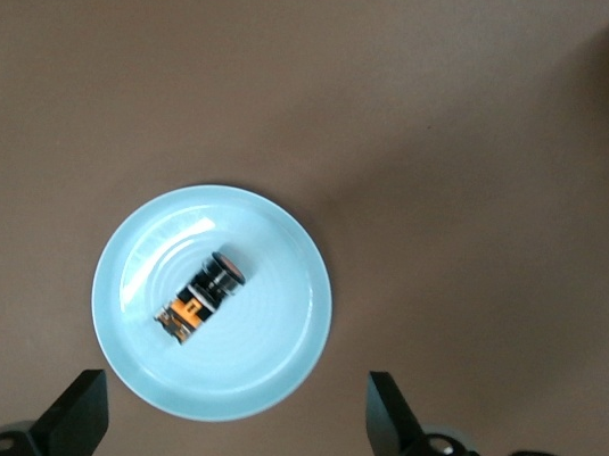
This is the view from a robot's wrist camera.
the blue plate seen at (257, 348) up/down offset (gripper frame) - 5.2 centimeters down.
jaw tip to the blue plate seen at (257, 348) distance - 19.7 centimeters.
